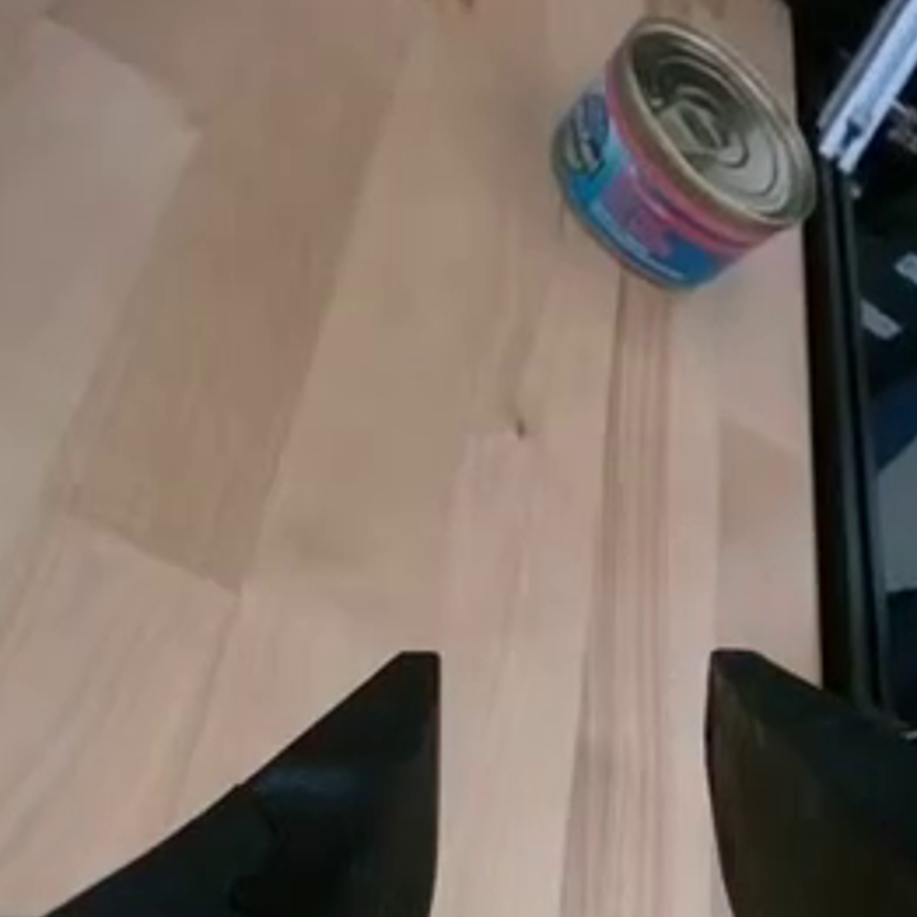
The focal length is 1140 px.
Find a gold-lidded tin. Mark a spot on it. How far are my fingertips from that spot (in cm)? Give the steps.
Where the fingertips would meet: pixel (546, 708), depth ≈ 11.0 cm
Gold-lidded tin: pixel (684, 159), depth ≈ 35.0 cm
Forward = object depth − fingertip depth = 35.0 − 11.0 = 24.0 cm
Right of the fingertips ≈ 6.5 cm
Down from the fingertips ≈ -12.7 cm
Straight-line distance = √(forward² + right² + down²) = √(24.0² + 6.5² + (-12.7)²) = 27.9 cm
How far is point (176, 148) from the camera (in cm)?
29.0
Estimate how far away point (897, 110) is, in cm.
59.2
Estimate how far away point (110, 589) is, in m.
0.229
